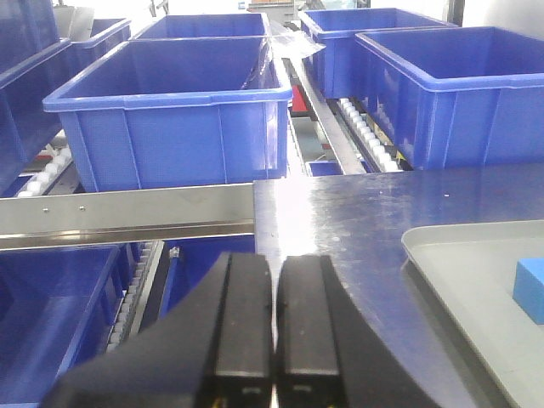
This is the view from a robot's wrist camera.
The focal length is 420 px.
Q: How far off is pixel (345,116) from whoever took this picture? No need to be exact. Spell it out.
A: forty inches
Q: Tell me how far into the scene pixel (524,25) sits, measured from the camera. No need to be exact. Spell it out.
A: forty-three inches
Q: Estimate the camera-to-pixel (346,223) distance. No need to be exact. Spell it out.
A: nineteen inches
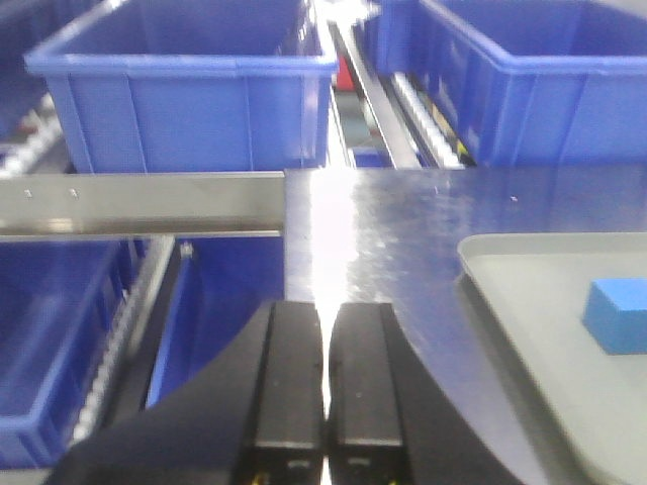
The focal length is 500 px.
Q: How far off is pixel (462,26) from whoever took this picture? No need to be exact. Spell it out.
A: twenty-nine inches
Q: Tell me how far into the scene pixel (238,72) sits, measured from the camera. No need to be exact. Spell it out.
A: twenty-two inches
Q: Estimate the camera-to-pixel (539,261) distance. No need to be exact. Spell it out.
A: seventeen inches
